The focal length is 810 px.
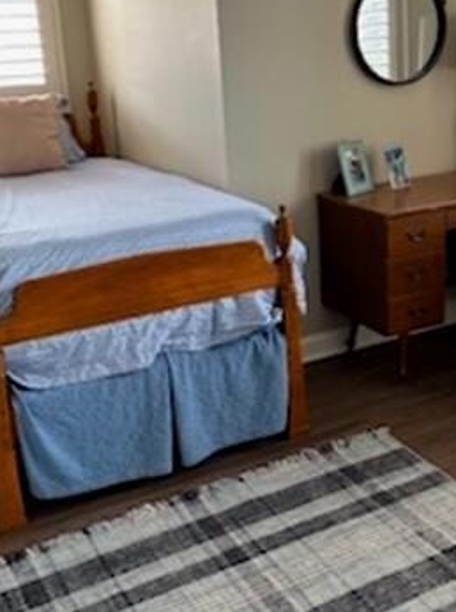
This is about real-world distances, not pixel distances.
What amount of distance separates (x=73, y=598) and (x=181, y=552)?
31 cm

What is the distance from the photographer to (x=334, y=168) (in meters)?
3.47

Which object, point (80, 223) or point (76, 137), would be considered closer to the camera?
point (80, 223)

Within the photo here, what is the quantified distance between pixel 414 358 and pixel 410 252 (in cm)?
63

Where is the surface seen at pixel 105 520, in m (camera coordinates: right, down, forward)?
(-0.37, 0.64, 2.54)

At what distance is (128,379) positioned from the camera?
2.60m

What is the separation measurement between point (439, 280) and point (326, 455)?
0.89 meters

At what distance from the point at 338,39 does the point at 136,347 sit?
5.41ft

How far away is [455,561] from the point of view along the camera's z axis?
221cm

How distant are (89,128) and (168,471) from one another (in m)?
2.37

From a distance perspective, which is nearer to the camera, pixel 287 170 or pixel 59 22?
pixel 287 170

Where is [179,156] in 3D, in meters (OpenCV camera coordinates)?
(-0.22, -0.68, 3.67)

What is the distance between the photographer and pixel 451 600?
2.07 metres

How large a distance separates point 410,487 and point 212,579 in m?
0.72

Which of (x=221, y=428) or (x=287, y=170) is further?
(x=287, y=170)

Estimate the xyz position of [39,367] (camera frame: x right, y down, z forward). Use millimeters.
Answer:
(-558, 177, 2476)

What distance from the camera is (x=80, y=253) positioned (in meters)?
2.49

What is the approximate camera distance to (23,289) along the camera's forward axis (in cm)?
239

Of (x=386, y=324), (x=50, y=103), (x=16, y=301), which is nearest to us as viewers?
(x=16, y=301)

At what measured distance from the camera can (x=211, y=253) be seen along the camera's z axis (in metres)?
2.62

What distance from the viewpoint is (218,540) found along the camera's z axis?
2.39 metres

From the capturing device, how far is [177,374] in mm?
2662

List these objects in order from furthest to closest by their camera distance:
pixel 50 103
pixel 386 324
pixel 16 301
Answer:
1. pixel 50 103
2. pixel 386 324
3. pixel 16 301
